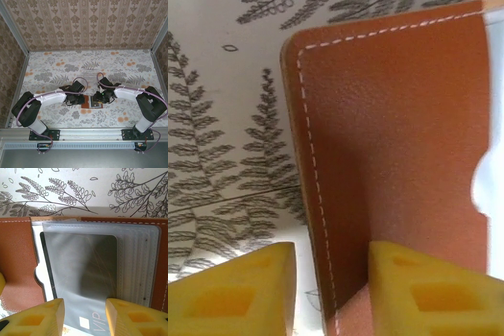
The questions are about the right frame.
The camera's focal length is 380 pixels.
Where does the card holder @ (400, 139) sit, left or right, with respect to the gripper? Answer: Right, that's it.
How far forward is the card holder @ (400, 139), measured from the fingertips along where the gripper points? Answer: That'd be 1.4 centimeters.
